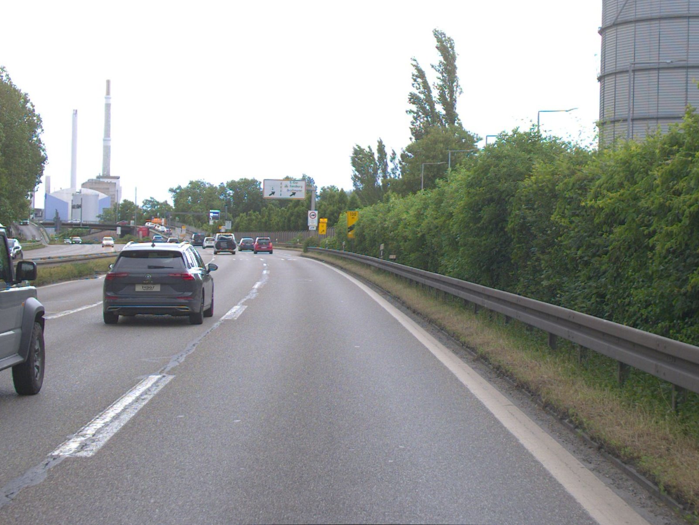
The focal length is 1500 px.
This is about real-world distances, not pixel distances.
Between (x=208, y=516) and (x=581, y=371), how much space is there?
24.3 feet

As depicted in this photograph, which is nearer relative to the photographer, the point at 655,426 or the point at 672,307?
the point at 655,426

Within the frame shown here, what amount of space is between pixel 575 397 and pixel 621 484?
12.4ft

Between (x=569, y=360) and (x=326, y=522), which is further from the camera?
(x=569, y=360)

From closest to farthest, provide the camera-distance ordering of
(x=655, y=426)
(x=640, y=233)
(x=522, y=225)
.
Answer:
(x=655, y=426) → (x=640, y=233) → (x=522, y=225)

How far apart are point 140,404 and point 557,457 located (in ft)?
15.1

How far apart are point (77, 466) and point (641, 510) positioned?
3.97 meters

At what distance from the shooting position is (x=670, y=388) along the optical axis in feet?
38.7

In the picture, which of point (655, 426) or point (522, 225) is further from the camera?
point (522, 225)

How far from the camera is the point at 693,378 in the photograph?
10.4 meters

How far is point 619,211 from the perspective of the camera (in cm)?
1467

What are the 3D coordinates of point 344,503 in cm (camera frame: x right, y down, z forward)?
(-3, 140, 879)

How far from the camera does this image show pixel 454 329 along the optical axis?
80.3 ft

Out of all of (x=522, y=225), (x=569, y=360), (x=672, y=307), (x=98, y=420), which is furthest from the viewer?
(x=522, y=225)

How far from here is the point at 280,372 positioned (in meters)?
17.2

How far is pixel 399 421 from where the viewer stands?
12833mm

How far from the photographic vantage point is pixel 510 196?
25998mm

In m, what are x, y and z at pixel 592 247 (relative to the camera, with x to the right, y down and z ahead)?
(3.02, -0.19, 18.60)

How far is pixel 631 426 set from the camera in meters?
11.2

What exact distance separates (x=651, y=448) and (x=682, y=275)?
3406 millimetres

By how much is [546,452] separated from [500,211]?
1554cm

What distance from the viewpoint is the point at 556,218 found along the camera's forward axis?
21.8m

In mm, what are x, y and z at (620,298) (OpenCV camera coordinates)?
(2968, 386, 16399)
